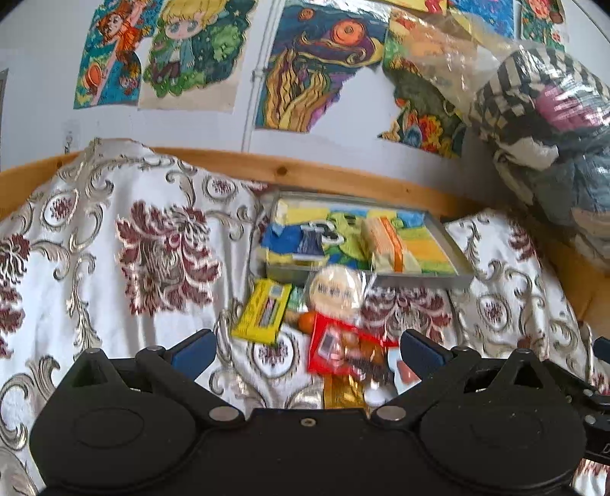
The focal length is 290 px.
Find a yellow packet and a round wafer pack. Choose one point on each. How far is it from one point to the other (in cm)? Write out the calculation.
Yellow packet: pixel (263, 311), depth ≈ 35.7 cm
Round wafer pack: pixel (336, 287), depth ≈ 37.0 cm
Gap in the image plane ≈ 9.8 cm
Depth gap = 37.0 - 35.7 = 1.3 cm
Straight-line distance = √(gap in the image plane² + depth gap²) = √(9.8² + 1.3²) = 9.9 cm
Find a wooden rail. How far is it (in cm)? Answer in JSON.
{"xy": [305, 171], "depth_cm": 57.9}
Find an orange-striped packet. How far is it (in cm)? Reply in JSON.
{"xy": [385, 244], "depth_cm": 43.0}
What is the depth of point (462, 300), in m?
0.42
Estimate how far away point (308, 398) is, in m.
0.29
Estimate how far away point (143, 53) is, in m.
0.48
